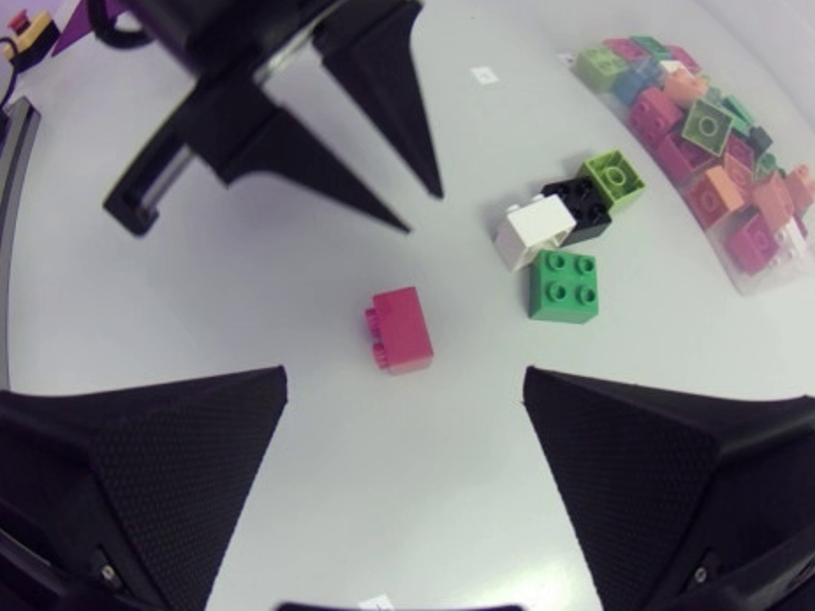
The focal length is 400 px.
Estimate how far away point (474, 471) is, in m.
0.172
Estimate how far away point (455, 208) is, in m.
0.223
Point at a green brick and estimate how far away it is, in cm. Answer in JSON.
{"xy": [571, 280], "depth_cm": 18.7}
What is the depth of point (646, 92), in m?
0.215
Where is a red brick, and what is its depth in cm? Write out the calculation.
Location: (398, 330)
Endpoints: (387, 291), (407, 371)
Apparent span = sqrt((407 - 387)**2 + (371 - 291)**2) = 82 px
Physical span ~ 3.5 cm
Distance from the camera = focal length * physical span / apparent span = 400 * 3.5 / 82 = 17.1 cm
